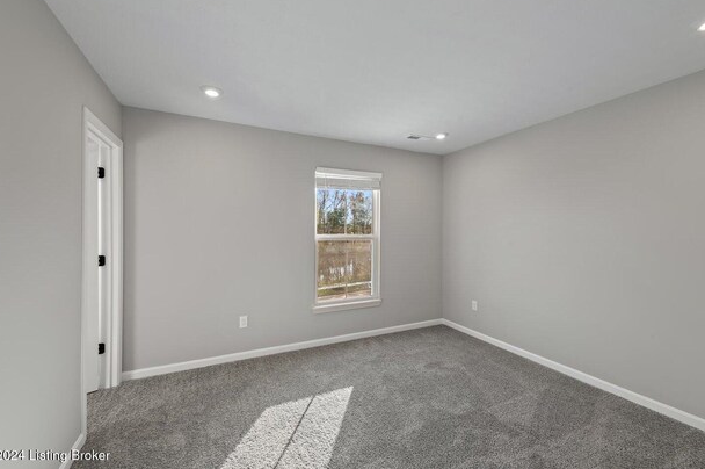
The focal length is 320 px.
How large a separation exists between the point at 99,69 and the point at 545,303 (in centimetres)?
434

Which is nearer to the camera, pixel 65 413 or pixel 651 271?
pixel 65 413

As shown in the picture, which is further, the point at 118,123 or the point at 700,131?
the point at 118,123

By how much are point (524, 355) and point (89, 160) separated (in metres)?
4.58

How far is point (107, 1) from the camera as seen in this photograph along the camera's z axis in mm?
1599

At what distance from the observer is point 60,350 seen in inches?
70.1

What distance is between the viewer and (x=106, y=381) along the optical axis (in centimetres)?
280

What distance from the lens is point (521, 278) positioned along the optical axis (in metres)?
3.55

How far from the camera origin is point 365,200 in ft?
13.8

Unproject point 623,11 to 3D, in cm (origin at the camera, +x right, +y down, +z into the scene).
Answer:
(140, -116, 164)

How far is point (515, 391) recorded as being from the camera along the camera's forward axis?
2733mm

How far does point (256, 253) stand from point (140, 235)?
42.2 inches

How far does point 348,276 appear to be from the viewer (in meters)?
4.12

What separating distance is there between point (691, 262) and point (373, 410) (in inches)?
100

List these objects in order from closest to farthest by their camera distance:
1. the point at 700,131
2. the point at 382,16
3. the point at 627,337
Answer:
the point at 382,16
the point at 700,131
the point at 627,337

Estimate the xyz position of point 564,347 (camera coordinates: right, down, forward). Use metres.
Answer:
(2.05, 1.09, 3.11)

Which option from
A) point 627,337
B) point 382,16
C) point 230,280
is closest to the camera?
point 382,16

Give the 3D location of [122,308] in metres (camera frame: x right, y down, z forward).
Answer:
(-2.07, 0.66, 2.90)

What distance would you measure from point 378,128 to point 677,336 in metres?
3.06

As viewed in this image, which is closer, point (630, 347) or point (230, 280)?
point (630, 347)

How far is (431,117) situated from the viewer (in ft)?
10.4

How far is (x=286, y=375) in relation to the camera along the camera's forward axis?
9.96 feet

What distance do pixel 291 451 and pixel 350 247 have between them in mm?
2443
